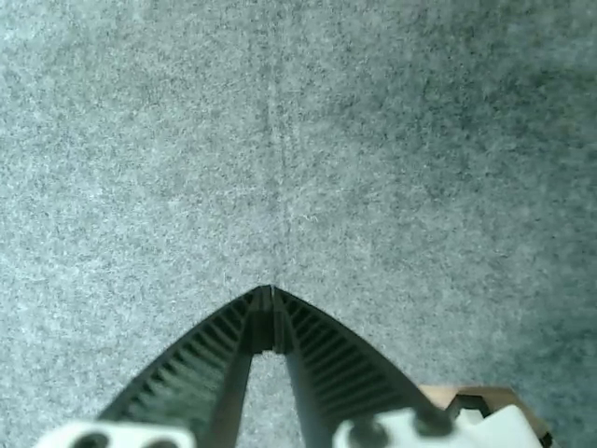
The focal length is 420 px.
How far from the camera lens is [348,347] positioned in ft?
0.339

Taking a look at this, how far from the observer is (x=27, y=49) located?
20.0 cm

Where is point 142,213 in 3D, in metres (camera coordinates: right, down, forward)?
(-0.074, -0.004, 0.211)

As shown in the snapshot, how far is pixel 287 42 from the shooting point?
0.625 ft

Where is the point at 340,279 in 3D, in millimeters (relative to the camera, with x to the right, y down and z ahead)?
(24, 28, 203)

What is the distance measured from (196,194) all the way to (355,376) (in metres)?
0.138

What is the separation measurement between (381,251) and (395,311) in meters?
0.029

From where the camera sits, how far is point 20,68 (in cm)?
20.3

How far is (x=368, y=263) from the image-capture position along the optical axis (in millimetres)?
201

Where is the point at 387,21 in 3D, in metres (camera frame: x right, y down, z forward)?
(0.042, -0.087, 0.185)

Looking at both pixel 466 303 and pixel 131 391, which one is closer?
pixel 131 391

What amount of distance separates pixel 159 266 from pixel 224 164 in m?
0.061

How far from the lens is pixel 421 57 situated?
0.188 meters

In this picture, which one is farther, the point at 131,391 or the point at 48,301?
the point at 48,301

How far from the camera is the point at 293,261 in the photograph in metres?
0.205

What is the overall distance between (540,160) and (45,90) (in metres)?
0.233

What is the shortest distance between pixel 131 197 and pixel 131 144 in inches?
1.03

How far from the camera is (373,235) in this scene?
0.200 meters

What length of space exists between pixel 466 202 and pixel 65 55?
0.653ft

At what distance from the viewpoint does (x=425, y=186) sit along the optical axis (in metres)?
0.196
